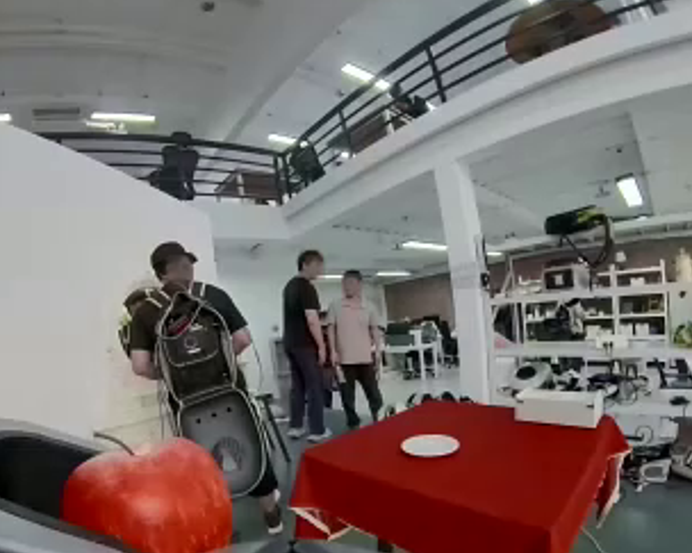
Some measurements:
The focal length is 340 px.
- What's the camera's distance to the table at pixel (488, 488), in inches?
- 23.4 in
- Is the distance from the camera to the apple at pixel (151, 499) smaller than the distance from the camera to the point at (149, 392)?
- yes
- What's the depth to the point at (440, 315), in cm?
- 755.1 cm
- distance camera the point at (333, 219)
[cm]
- 435.9 cm
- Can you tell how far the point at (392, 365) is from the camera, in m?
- 7.516 m
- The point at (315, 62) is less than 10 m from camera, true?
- yes
